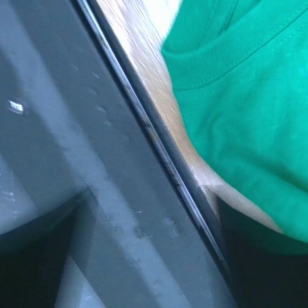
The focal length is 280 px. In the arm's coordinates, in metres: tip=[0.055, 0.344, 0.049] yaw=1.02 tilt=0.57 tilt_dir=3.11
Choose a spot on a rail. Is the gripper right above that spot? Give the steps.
Rail: at (157, 142)
Going straight down, the gripper lands at: (168, 163)
Offset right in the image ≈ -0.008 m
Offset up in the image ≈ 0.014 m
Image right, in the arm's axes = (cos(yaw), sin(yaw)) = (cos(1.02), sin(1.02)) = (0.523, 0.852)
Image up, in the arm's axes = (-sin(yaw), cos(yaw)) = (-0.852, 0.523)
Move = offset right × image right + offset up × image up = -0.008 × (0.523, 0.852) + 0.014 × (-0.852, 0.523) = (-0.016, 0.001) m
Target = tip + move = (0.055, 0.344) + (-0.016, 0.001) = (0.039, 0.345) m
Length of the move = √((-0.016)² + 0.001²) = 0.016 m
Lined up (within 0.02 m)? 0.016 < 0.02, so yes
